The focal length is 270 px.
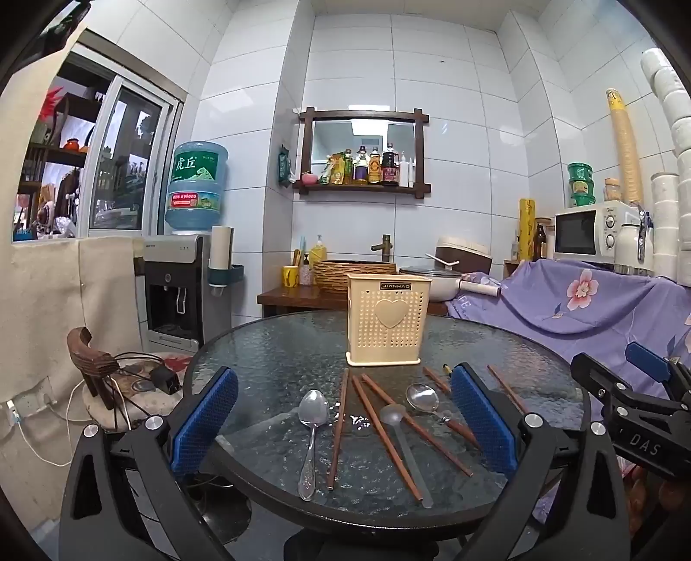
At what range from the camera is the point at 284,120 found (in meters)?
1.183

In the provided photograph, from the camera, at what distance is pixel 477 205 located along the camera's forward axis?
54.32 inches

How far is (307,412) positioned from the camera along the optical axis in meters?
0.285

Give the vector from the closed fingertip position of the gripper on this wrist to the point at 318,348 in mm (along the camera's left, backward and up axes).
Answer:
(54, -406, -85)

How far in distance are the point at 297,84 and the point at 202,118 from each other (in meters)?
0.605

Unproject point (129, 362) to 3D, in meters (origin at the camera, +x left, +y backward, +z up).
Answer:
(0.588, -0.525, -0.198)

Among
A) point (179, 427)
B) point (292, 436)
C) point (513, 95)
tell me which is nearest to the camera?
point (179, 427)

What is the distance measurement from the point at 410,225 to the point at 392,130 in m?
0.604

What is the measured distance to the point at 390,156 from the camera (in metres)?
1.293

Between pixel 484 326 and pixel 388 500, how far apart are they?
2.182 ft

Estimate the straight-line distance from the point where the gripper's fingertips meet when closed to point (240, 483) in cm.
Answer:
17.9

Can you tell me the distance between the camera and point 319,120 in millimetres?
1395

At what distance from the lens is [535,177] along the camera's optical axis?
1.220 metres

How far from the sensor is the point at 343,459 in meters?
0.225

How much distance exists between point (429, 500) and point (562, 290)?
1.042 metres

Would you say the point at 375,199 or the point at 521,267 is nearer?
the point at 521,267

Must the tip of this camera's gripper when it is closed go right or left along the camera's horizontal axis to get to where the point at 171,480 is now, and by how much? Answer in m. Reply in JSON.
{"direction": "left", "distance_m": 0.045}

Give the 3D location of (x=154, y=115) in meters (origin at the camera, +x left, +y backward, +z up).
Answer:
(0.915, -0.808, 0.842)

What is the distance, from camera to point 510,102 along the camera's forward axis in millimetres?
1220

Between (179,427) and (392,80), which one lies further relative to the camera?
(392,80)

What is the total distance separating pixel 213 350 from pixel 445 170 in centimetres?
148.8

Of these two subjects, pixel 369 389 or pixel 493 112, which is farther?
pixel 493 112

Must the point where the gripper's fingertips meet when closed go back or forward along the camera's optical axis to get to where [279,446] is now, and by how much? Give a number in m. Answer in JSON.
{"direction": "forward", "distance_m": 0.108}

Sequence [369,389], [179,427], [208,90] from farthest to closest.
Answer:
1. [208,90]
2. [369,389]
3. [179,427]

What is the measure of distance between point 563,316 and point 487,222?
2.752 ft

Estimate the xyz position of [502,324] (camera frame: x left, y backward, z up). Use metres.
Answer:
(-0.600, -0.878, -0.131)

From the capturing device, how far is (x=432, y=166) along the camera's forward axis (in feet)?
4.516
